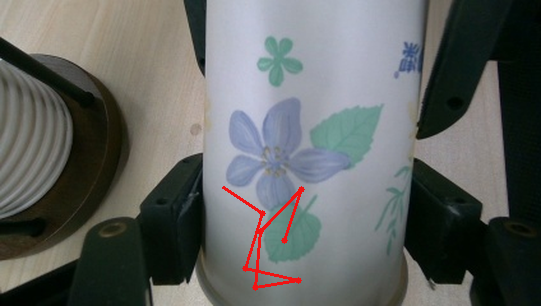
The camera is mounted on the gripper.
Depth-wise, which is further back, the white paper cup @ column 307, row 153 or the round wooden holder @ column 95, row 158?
The round wooden holder.

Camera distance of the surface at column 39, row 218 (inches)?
Approx. 5.0 in.

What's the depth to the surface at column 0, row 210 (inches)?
Approx. 4.7 in.

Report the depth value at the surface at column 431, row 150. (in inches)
Approx. 5.2 in.

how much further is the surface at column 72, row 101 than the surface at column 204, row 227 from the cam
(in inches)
Approx. 2.8 in.

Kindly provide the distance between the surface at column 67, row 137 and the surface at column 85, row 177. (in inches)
Approx. 0.9 in.

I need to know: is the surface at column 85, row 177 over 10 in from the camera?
No.

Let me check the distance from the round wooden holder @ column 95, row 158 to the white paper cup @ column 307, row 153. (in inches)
Approx. 4.8 in.

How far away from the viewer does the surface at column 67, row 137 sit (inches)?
Approx. 5.2 in.

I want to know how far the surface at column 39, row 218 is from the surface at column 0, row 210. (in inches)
Approx. 0.5 in.

